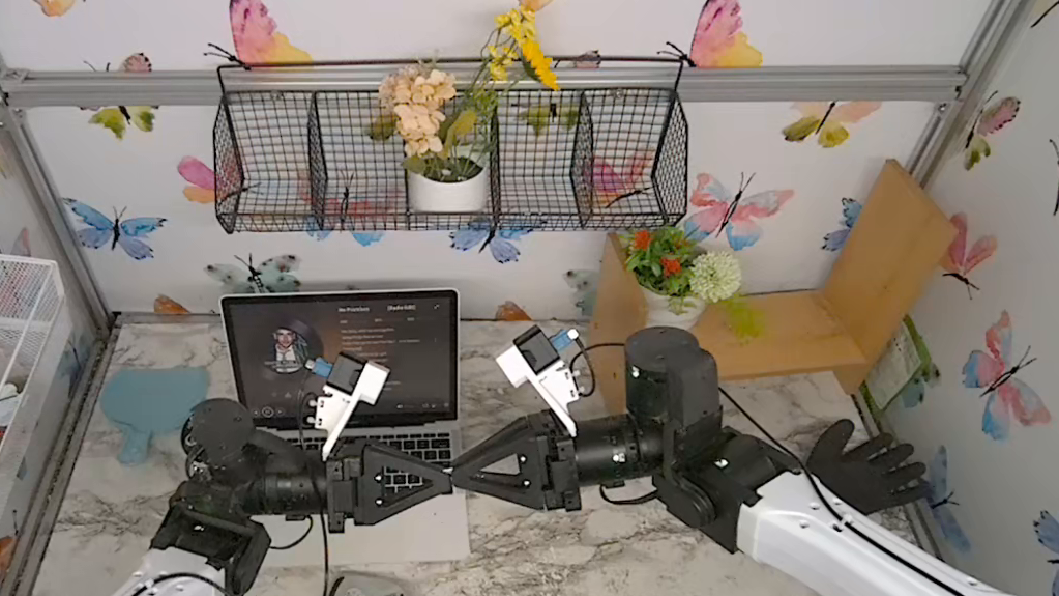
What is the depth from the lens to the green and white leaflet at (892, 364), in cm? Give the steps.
Physical size ~ 11.4 cm
Opposite edges: (864, 392), (920, 336)
Size in pixels = sqrt((920 - 864)**2 + (392 - 336)**2) = 79 px
Focal length ~ 780 px
Depth = focal length * physical size / size in pixels = 780 * 11.4 / 79 = 112.6 cm
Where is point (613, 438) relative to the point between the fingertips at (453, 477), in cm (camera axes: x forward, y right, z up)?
-2.8, 13.2, 3.5
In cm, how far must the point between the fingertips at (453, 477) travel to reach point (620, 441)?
14.4
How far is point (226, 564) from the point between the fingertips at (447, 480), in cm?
19.9
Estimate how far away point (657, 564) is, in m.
0.973
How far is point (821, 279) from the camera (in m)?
1.168
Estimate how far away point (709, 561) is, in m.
0.972
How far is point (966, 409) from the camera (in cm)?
97.0
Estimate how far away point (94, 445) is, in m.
1.086
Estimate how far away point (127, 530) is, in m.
1.002
